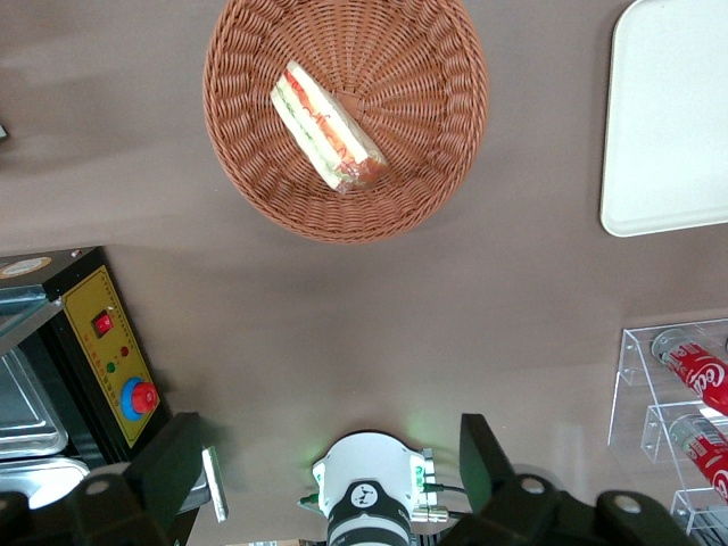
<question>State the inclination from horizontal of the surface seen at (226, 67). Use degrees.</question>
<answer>62</answer>
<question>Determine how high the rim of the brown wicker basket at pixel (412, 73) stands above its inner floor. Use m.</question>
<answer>0.044</answer>
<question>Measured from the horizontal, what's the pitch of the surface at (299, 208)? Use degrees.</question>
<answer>59</answer>
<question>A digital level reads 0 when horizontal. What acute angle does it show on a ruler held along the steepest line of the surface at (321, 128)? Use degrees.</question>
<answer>41</answer>
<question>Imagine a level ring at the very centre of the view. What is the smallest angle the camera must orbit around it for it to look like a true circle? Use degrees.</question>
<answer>25</answer>
